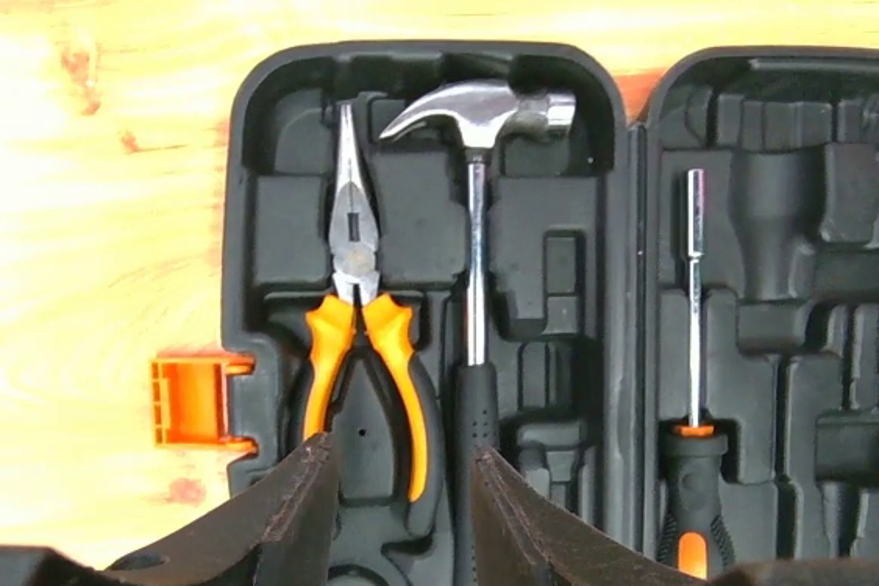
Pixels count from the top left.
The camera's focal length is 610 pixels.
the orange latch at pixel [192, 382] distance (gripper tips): 13 centimetres.
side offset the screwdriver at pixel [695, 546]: 11 centimetres right.
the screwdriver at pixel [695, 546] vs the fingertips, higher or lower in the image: Lower.
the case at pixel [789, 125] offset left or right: 16 centimetres right.
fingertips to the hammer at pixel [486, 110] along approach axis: 14 centimetres.
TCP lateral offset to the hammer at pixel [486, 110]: 3 centimetres right.
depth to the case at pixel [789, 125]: 25 centimetres.
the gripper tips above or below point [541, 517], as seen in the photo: Above.
